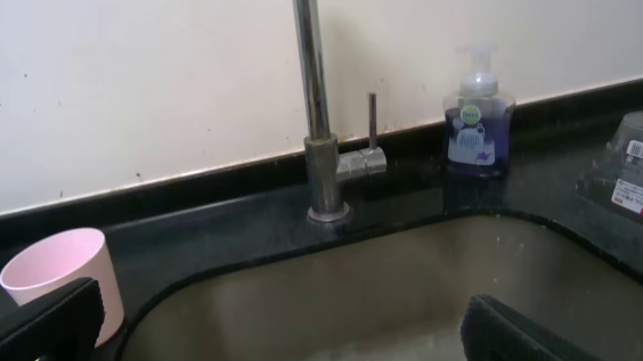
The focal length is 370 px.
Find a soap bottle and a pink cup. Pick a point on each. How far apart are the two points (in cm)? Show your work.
Soap bottle: at (478, 106), depth ~ 48.4 cm
Pink cup: at (67, 257), depth ~ 33.0 cm
Offset across the image ~ 47.5 cm
Depth offset = 48.4 - 33.0 = 15.4 cm
Distance = sqrt(offset across the image**2 + depth offset**2) = sqrt(47.5**2 + 15.4**2) = 49.9 cm
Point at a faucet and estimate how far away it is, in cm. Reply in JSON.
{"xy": [333, 167], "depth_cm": 42.3}
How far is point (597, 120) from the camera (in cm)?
59.6
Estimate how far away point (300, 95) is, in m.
0.498
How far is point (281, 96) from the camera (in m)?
0.494
